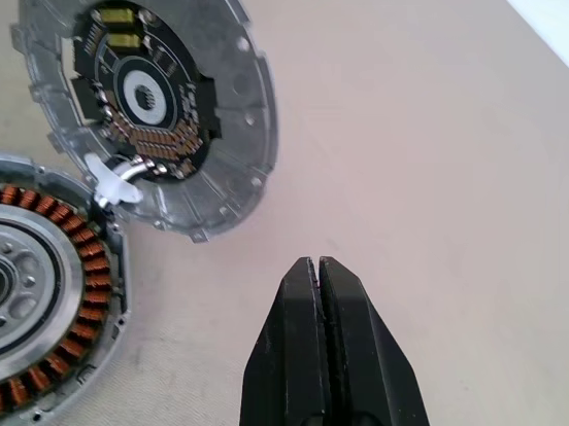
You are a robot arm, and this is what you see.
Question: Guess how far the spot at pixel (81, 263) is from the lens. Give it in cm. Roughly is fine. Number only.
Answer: 13

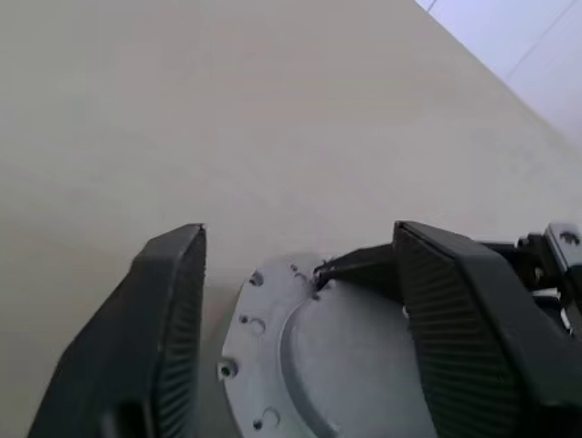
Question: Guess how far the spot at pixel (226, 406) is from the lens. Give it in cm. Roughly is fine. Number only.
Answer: 15

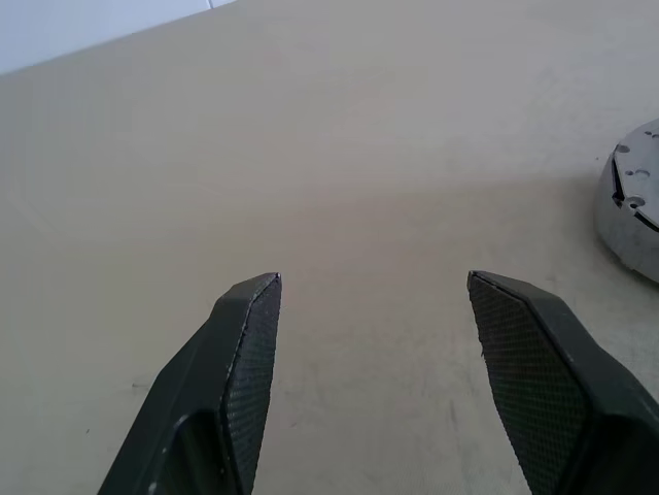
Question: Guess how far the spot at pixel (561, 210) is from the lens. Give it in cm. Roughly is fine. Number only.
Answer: 20

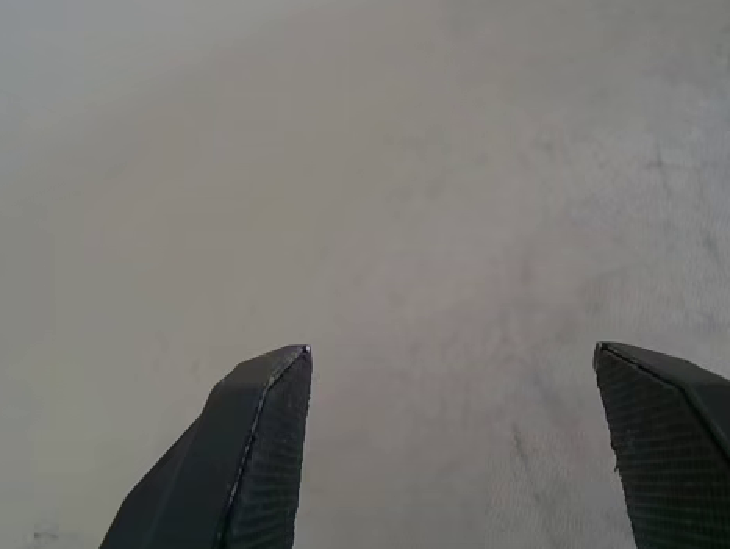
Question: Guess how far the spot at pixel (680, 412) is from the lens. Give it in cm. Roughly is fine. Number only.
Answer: 7

